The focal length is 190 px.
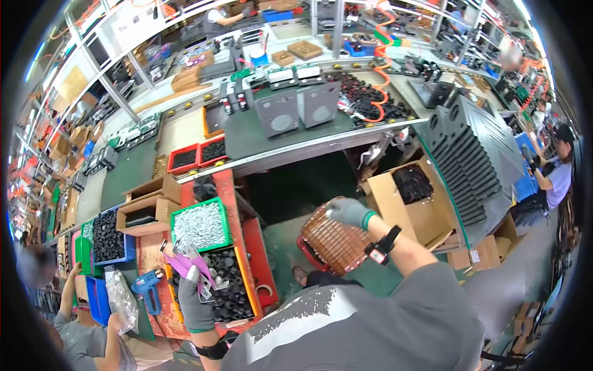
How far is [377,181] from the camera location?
0.894 metres

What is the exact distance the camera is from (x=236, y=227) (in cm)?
67.3

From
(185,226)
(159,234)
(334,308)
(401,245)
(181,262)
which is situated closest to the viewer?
(334,308)

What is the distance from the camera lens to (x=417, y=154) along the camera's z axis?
3.050ft

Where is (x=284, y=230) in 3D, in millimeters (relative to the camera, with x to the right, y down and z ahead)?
(-89, 326, 1338)

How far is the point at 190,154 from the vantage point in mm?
862

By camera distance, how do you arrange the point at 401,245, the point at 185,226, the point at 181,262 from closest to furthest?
1. the point at 181,262
2. the point at 401,245
3. the point at 185,226

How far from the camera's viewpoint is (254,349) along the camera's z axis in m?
0.191

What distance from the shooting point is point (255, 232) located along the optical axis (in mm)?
1047

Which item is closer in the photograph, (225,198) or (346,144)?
(225,198)

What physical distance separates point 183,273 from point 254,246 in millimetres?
741

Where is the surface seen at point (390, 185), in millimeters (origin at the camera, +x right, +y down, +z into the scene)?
(472, 4, 877)

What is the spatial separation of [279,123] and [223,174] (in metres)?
0.311

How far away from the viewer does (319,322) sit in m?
0.204

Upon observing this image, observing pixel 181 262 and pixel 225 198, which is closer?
pixel 181 262

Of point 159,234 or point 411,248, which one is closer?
point 411,248

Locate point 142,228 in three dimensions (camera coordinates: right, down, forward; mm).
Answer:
(-640, 182, 577)

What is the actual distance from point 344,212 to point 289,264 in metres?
0.956

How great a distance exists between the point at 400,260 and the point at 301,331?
26.5 cm

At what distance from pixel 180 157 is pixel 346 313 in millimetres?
1001

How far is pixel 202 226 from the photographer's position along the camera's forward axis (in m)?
0.587

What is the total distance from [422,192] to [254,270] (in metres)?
1.037

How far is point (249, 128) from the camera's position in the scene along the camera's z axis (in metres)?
0.824
